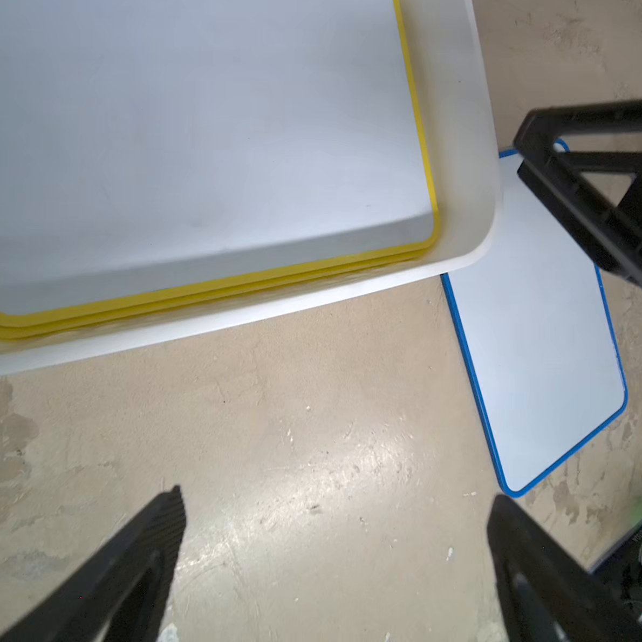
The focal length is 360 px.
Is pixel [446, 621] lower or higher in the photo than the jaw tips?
Pixel [446, 621] is lower in the photo.
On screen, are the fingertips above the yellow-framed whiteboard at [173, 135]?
No.
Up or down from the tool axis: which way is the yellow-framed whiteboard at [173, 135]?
Go up.
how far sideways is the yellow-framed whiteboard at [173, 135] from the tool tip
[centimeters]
About 11 centimeters to the left.
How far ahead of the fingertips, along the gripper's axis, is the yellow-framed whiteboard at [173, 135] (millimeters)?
Roughly 194 millimeters ahead of the tips.
